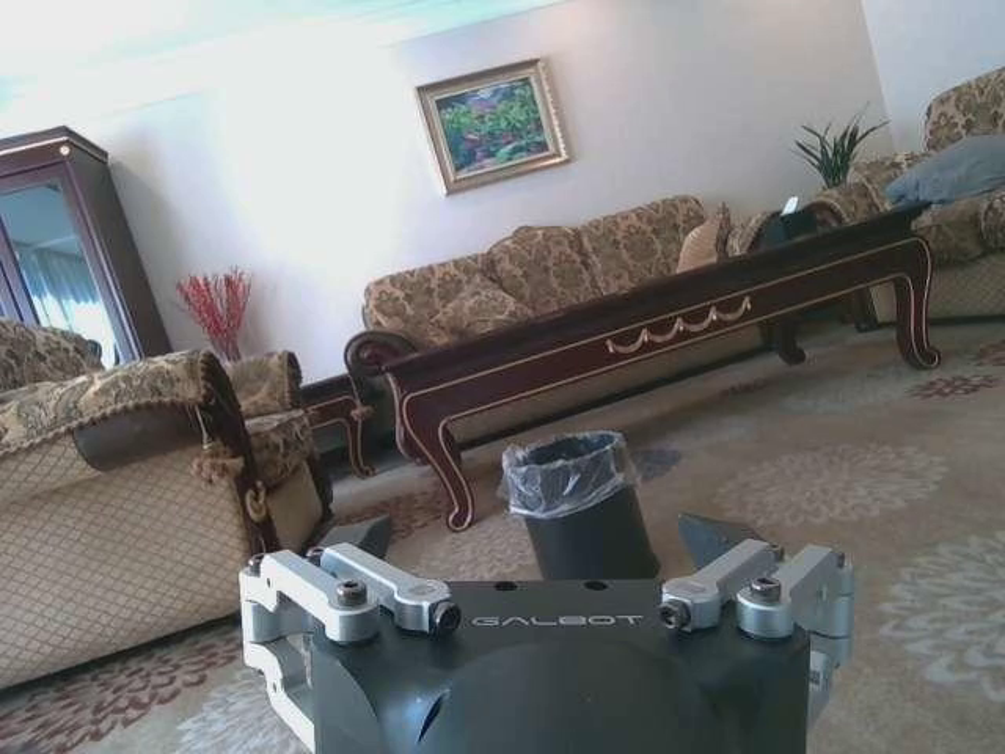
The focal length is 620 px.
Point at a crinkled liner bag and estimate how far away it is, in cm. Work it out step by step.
Location: (559, 475)
Edges: (500, 490), (628, 460)
Span in the image = sqrt((628 - 500)^2 + (490 - 460)^2) = 131 px
Real span ≈ 24.1 cm
Depth = focal length * real span / span in the image = 620 * 24.1 / 131 = 114.1 cm
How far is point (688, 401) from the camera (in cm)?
250.6
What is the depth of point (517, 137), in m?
3.730
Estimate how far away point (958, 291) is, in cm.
227.1
